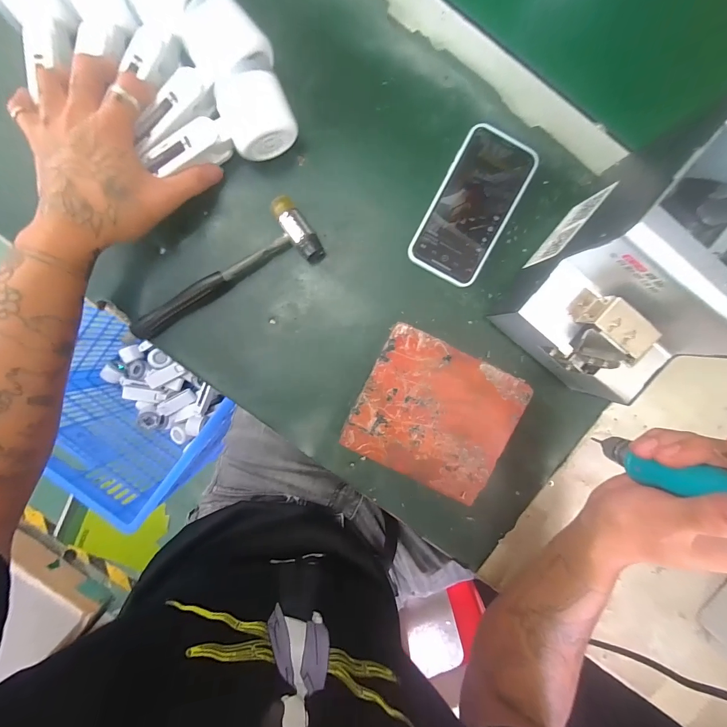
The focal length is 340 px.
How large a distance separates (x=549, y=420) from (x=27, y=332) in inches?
18.87

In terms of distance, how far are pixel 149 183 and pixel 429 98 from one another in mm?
272

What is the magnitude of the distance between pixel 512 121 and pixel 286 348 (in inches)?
12.42

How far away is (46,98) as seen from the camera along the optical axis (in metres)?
0.27

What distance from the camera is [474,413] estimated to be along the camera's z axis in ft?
1.05

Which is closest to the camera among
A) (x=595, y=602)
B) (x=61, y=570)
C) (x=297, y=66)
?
(x=595, y=602)

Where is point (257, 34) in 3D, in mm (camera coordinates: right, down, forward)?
(-91, -284, 291)

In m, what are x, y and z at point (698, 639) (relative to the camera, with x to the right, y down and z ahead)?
(0.374, 0.308, 0.376)

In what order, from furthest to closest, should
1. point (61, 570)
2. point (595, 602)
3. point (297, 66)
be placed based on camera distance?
1. point (61, 570)
2. point (297, 66)
3. point (595, 602)

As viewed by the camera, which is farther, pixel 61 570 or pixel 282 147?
pixel 61 570

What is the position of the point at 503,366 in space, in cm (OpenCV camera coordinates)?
(14.8, 0.3, 35.8)

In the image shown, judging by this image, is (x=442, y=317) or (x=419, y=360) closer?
(x=419, y=360)

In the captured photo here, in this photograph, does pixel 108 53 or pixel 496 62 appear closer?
pixel 108 53

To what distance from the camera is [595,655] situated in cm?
38.2

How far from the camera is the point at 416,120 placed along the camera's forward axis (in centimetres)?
33.5

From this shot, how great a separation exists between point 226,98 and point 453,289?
26.7cm

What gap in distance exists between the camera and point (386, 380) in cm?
31.4

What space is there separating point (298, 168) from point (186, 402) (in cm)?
90.4

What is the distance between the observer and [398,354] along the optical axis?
31.2cm

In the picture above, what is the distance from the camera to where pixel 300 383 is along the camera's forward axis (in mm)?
355

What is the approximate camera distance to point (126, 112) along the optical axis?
0.27 meters

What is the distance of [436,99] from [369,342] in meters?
0.25

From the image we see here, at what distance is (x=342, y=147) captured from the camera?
1.108 ft
